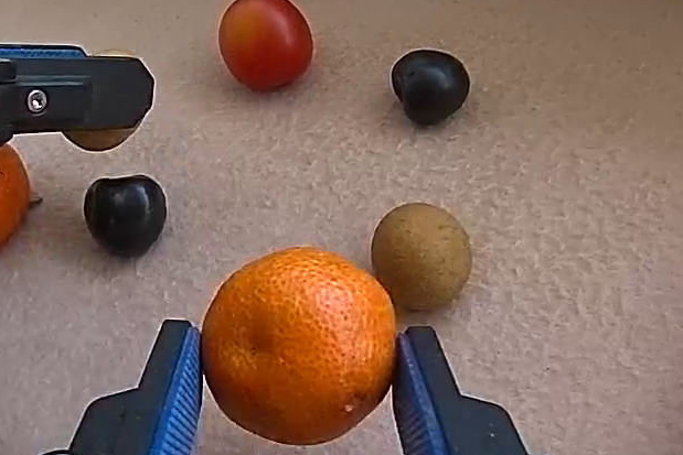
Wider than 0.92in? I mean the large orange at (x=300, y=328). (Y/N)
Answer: Y
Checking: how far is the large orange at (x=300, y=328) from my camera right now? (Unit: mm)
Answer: The camera is 110mm from the large orange at (x=300, y=328).
